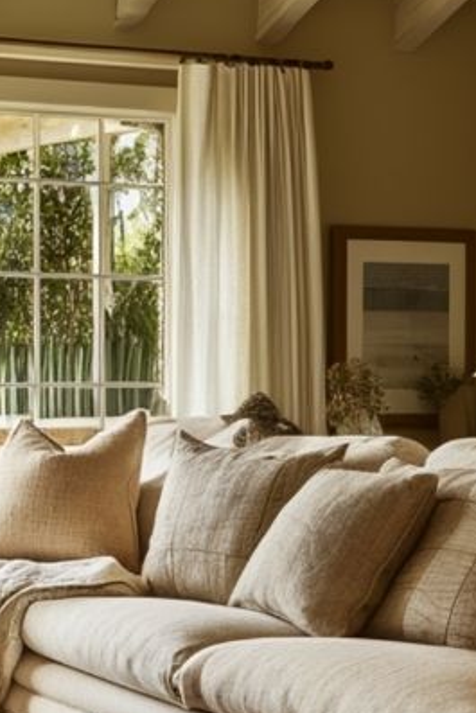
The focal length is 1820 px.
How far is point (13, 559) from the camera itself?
5.22 meters

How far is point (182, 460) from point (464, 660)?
1.61 metres

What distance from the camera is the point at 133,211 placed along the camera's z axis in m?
7.28

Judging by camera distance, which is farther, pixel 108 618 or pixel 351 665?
pixel 108 618

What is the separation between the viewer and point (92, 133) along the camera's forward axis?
722cm

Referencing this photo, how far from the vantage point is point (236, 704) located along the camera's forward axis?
11.9 feet

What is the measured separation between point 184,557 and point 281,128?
2939mm

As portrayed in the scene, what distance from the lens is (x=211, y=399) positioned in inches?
279

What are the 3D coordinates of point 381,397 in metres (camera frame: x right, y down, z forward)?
(0.57, 0.16, 7.21)

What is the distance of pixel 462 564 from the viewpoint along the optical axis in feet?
12.6

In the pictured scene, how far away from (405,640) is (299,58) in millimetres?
3987

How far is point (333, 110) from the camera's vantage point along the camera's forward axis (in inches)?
295

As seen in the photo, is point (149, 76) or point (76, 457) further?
point (149, 76)

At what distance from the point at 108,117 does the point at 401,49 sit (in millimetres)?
1307

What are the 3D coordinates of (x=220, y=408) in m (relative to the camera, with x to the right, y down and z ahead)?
(-0.07, 0.20, 7.10)

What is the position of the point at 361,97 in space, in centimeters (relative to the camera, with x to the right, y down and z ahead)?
(52, -108, 754)

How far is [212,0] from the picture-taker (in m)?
7.33

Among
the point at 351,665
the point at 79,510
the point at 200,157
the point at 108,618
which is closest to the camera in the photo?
the point at 351,665

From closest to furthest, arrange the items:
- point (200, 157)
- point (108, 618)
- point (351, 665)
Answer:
1. point (351, 665)
2. point (108, 618)
3. point (200, 157)

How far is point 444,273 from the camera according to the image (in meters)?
7.64

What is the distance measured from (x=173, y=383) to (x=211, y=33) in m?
1.43

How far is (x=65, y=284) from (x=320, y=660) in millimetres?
3823
